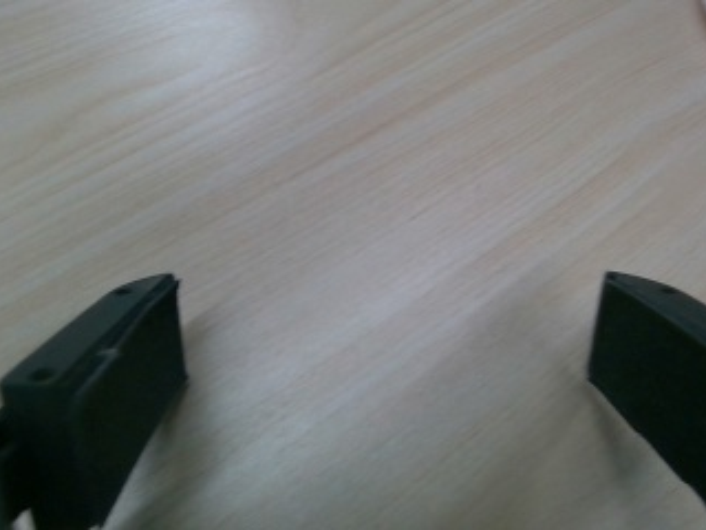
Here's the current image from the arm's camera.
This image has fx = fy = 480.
The estimated depth of the point at column 561, row 456 from the camera is 10 cm.
The point at column 67, row 228 appears at a camera distance of 12 cm.
Looking through the camera, the point at column 281, row 305 is about 11 cm away.
In terms of distance to the camera, between the point at column 296, row 444 and the point at column 265, row 210 the larger belongs to the point at column 265, row 210.
The distance from the camera to the point at column 164, row 199 comes out to 12 cm.
Measured from the camera, the point at column 658, row 407 is 8 cm away.
